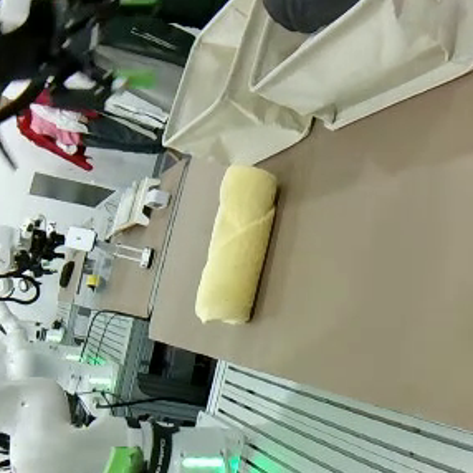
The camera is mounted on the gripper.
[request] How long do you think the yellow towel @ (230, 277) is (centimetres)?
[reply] 21.0 cm
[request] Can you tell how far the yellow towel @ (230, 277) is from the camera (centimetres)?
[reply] 77.9 cm
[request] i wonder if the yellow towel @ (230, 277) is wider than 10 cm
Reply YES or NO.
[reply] NO
